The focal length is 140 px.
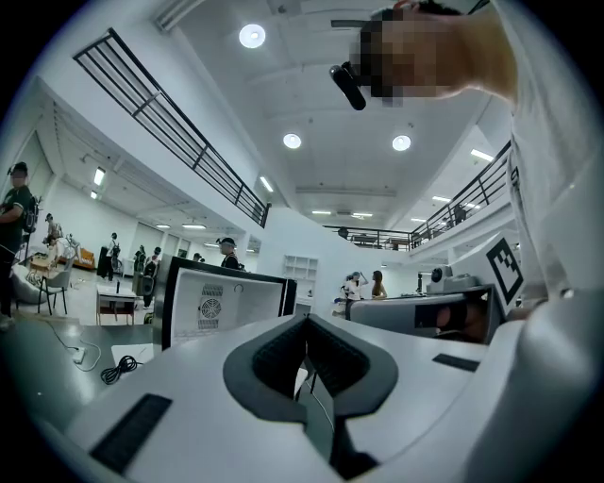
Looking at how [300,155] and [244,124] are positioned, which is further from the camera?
[300,155]

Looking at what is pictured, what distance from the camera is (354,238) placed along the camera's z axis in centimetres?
569.6

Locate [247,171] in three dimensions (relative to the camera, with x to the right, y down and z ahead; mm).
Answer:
(-1789, -2248, 3931)

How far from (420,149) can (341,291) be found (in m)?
4.734

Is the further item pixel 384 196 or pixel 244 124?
pixel 384 196

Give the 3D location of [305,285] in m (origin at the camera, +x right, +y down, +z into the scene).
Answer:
(-0.012, 1.139, 3.797)

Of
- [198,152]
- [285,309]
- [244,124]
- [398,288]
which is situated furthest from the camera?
[398,288]

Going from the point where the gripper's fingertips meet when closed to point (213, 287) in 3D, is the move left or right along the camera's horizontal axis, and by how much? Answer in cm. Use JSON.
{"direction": "left", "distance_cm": 39.0}

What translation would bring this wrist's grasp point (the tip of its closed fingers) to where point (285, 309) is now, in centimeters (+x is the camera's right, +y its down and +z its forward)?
(-9.1, 21.7, 43.7)

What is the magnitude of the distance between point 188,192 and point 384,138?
4.908 m

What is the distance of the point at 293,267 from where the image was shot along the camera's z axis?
13.335 ft

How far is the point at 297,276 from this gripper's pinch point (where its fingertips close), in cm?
393.1

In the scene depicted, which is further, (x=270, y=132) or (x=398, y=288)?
(x=398, y=288)

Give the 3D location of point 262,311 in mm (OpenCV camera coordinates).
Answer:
(-186, 295, 568)

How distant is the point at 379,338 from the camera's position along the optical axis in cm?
6.4

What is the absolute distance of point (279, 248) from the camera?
14.271 ft

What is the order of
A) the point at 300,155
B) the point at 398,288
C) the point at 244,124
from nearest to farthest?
1. the point at 244,124
2. the point at 300,155
3. the point at 398,288

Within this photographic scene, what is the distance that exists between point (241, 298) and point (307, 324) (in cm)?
63.6

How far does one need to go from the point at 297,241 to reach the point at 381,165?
369.0cm

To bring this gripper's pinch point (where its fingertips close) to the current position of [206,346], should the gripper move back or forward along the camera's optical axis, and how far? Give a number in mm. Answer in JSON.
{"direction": "back", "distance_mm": 58}

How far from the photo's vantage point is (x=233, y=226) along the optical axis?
3.658 metres

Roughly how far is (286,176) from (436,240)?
18.484 feet

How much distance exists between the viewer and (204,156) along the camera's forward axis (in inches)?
95.19

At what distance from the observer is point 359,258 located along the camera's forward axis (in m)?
4.137

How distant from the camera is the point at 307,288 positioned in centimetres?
376.2

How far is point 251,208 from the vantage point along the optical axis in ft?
14.188

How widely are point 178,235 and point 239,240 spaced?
2.729 meters
